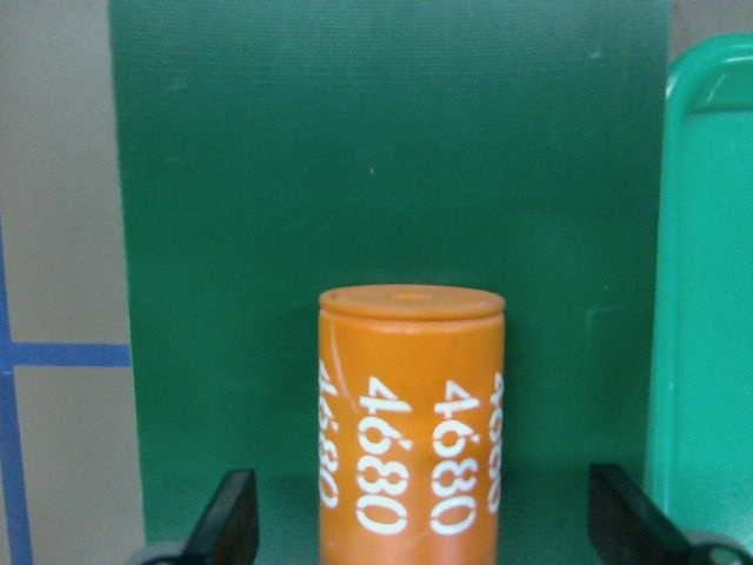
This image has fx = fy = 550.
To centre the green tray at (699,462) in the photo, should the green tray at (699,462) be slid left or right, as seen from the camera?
left

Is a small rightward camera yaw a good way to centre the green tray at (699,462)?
yes

